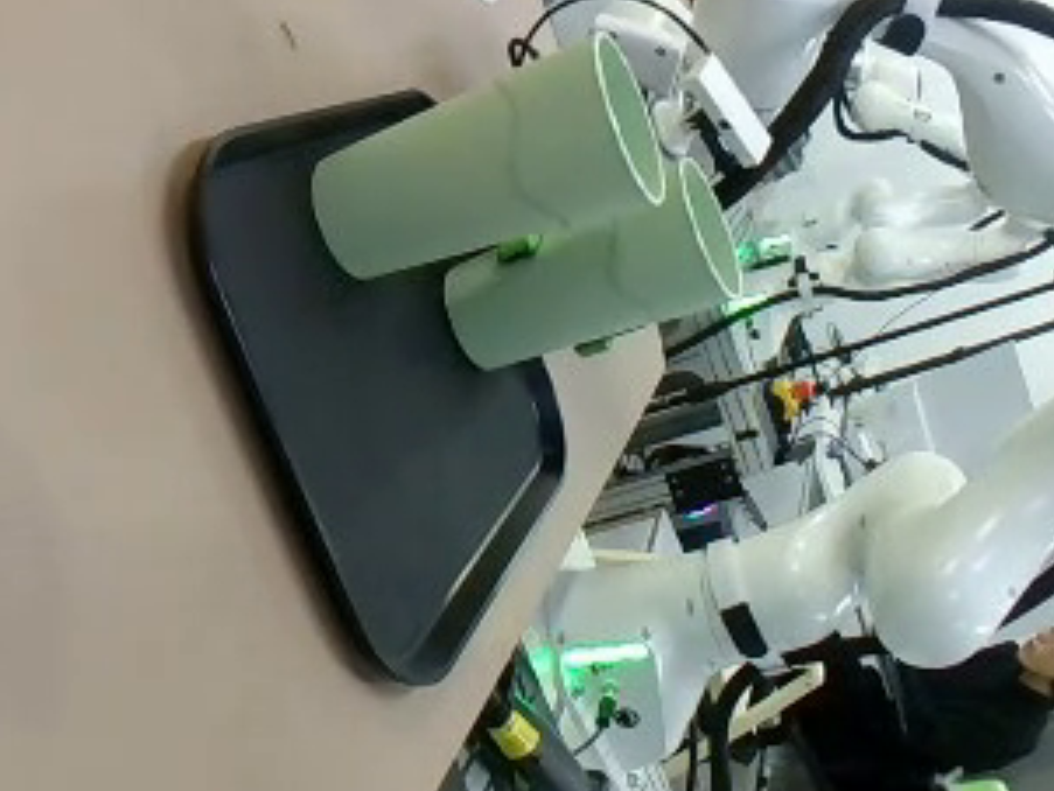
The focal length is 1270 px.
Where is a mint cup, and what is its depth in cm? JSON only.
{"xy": [551, 152], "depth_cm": 54.7}
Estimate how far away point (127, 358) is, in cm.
42.7
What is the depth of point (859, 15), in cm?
84.2
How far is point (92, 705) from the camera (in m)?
0.355
